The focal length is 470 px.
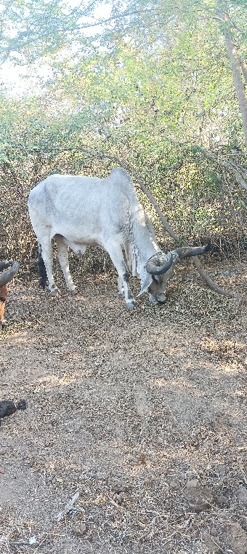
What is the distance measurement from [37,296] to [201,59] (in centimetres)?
416

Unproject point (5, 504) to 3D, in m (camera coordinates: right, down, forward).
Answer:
(-0.74, 1.42, 2.92)

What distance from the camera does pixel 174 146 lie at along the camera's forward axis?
651cm

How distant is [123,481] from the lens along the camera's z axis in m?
3.03

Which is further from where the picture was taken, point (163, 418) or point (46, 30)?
point (46, 30)

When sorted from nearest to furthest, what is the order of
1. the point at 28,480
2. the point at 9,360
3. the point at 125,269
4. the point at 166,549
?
the point at 166,549, the point at 28,480, the point at 9,360, the point at 125,269

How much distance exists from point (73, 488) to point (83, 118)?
5.21 m

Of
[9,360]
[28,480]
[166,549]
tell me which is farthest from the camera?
[9,360]

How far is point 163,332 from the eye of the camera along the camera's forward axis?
17.1ft

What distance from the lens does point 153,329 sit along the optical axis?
209 inches

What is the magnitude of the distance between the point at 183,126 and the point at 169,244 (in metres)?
1.85

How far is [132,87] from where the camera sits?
6.81 metres

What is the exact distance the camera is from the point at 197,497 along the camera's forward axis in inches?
110

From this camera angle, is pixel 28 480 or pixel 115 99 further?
pixel 115 99

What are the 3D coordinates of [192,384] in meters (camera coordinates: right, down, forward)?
(0.61, 0.95, 4.13)

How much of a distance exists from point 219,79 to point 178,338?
413 cm

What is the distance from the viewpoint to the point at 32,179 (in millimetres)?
7103

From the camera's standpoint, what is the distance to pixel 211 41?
20.9 feet

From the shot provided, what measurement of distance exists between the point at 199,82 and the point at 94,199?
2876mm

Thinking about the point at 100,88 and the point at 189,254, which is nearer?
the point at 189,254

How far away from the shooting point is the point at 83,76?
26.2 feet

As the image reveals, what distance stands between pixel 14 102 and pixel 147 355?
501cm

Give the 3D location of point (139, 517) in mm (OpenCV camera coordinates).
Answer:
(91, 1401, 2729)
